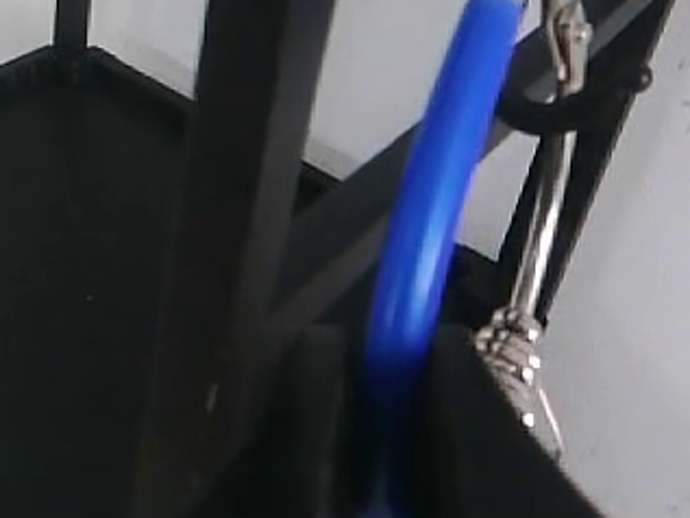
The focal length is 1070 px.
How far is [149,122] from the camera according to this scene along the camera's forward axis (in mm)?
433

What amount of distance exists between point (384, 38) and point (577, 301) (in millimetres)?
122

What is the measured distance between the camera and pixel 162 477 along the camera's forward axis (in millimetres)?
166

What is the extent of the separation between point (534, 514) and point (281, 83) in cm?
5.8

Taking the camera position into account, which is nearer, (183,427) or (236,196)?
(236,196)

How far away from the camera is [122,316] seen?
349 millimetres

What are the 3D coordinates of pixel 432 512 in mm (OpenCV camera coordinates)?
(7, 19, 85)

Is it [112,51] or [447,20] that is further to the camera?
[112,51]

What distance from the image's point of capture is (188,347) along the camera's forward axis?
14.8cm

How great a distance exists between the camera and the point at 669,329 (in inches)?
15.09

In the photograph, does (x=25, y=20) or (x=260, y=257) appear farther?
(x=25, y=20)

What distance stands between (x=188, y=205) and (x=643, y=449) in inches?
12.61

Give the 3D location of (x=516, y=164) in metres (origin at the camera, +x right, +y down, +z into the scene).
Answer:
(0.060, -0.033, 0.373)

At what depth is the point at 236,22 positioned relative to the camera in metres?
0.12

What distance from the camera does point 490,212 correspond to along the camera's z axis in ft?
1.28

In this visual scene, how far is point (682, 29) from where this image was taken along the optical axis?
12.93 inches

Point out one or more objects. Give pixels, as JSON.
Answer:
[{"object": "hook", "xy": [525, 105]}]

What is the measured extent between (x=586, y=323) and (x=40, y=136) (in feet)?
0.72
